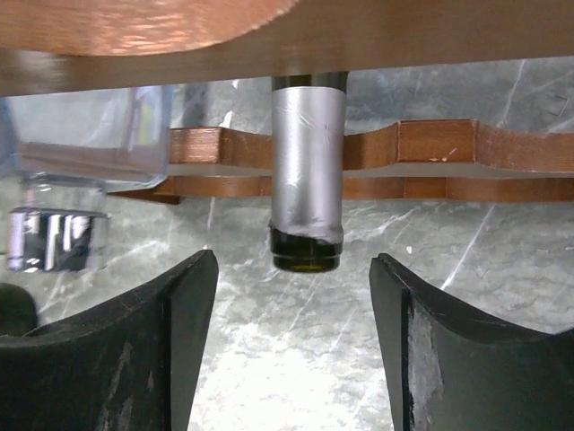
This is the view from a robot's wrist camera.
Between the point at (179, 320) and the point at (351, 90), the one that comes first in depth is the point at (179, 320).
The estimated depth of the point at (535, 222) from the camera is 252 millimetres.
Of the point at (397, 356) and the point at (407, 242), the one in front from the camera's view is the point at (397, 356).
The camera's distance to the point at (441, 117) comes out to 276 millimetres.
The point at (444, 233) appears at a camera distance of 270 millimetres.
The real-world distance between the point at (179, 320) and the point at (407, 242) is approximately 203 millimetres.
